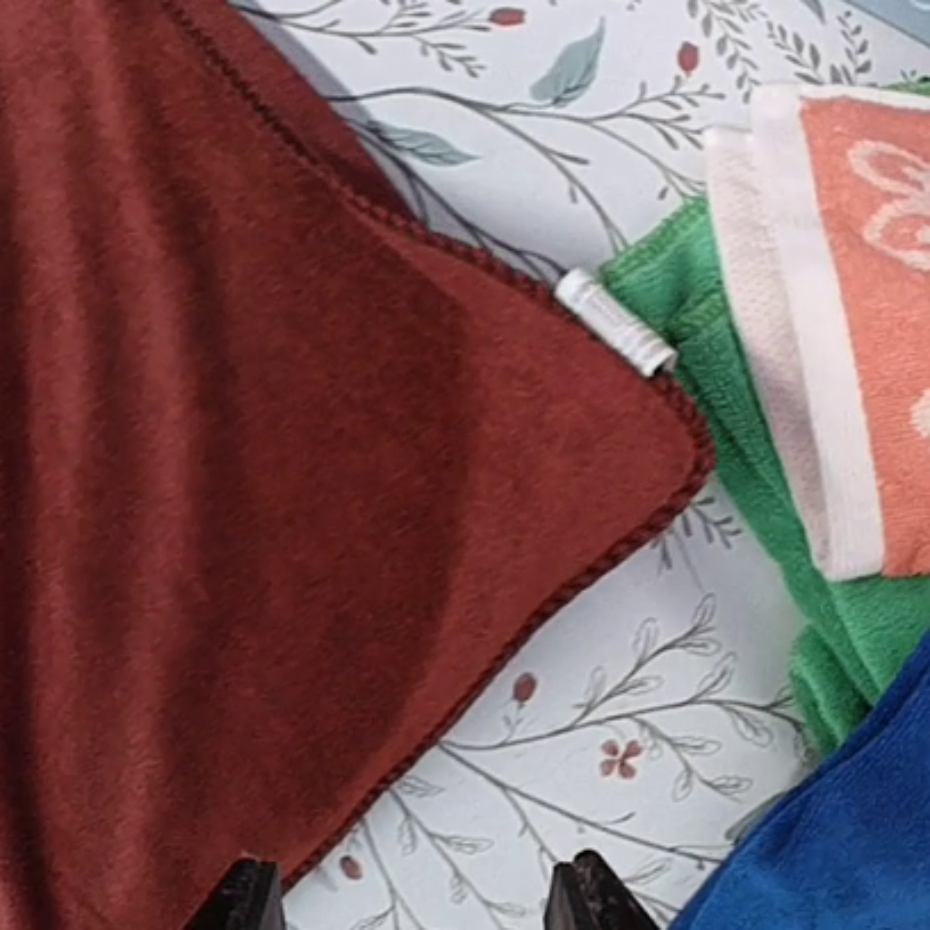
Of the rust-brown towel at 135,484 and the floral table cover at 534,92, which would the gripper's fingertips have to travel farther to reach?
the floral table cover

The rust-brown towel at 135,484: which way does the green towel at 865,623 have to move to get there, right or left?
left

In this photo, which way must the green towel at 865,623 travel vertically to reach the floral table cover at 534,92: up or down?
up

